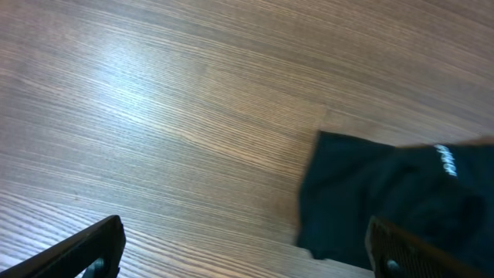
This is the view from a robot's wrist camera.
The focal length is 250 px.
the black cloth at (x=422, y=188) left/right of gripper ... right
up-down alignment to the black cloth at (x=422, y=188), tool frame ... 5.1 in down
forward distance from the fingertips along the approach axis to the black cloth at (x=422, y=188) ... 7.7 in
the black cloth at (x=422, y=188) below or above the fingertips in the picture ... above
